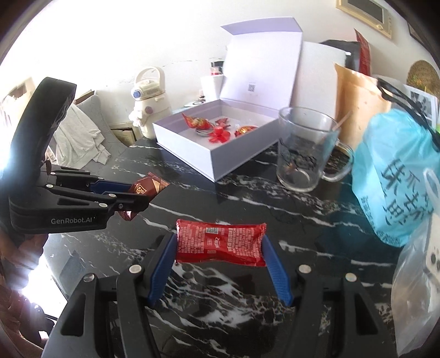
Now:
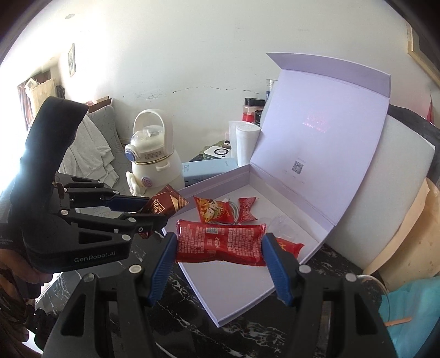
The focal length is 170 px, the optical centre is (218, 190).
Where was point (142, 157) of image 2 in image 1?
[145, 93]
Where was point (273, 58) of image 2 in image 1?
[225, 28]
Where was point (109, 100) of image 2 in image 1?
[92, 92]
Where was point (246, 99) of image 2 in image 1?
[212, 63]
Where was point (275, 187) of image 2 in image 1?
[240, 107]
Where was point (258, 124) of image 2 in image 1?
[221, 73]
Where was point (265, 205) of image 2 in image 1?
[235, 121]
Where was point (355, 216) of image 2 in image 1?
[298, 105]
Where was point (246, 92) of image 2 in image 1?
[211, 59]
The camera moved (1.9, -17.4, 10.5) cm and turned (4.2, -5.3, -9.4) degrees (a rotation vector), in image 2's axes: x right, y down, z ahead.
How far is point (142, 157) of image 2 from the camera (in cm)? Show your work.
Same point in image 1: (145, 93)
Lens distortion: too large to triangulate
Depth by eye ≈ 25.1 cm
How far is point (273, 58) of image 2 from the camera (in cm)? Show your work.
Same point in image 1: (225, 28)
Lens distortion: too large to triangulate
Depth by eye ≈ 23.4 cm
